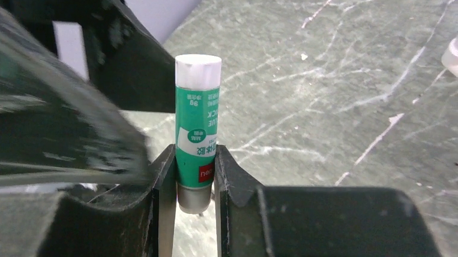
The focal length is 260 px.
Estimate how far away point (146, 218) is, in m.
0.070
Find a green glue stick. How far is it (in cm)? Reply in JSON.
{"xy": [197, 66], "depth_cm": 10.2}
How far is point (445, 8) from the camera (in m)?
0.394
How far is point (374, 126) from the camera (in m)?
0.379
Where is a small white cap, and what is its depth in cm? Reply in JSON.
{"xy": [193, 198], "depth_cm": 12.6}
